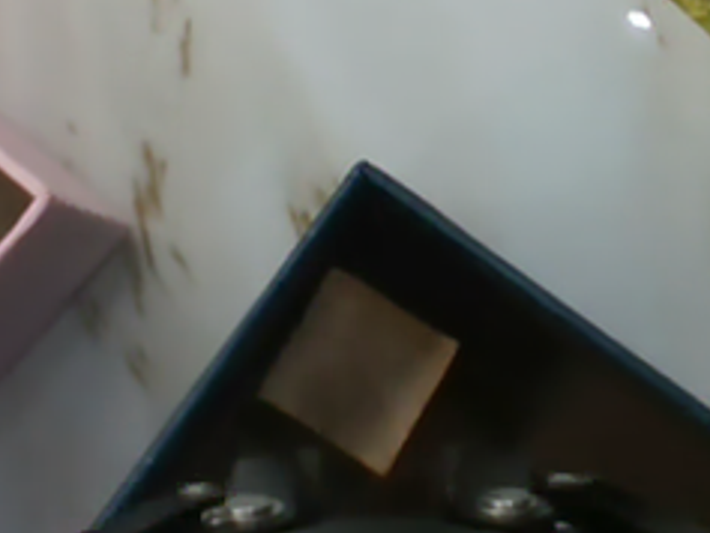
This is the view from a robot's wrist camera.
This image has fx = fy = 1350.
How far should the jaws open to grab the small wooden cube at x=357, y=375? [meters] ~0.032 m
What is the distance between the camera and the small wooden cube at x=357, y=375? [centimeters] ~28.9 cm
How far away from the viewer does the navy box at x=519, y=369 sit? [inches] ~11.8 in
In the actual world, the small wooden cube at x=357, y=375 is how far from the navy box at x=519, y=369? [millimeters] ~37 mm
